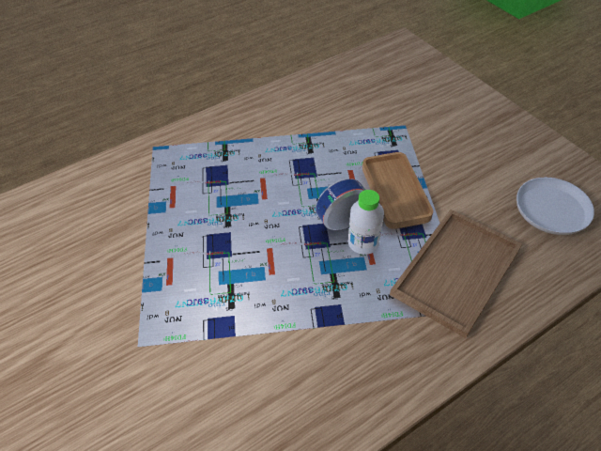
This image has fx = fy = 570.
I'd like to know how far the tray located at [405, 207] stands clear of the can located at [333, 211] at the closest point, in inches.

about 1.1 inches

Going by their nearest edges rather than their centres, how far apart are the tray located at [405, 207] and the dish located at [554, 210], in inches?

about 5.5 inches

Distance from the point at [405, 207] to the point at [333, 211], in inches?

about 5.7 inches

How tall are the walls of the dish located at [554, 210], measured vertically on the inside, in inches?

about 0.6 inches

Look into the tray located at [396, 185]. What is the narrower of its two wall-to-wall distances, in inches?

about 2.8 inches

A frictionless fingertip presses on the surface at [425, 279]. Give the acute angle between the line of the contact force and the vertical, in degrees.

about 0°

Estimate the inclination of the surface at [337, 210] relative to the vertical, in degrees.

about 1°

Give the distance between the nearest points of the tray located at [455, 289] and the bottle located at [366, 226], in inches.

about 2.3 inches

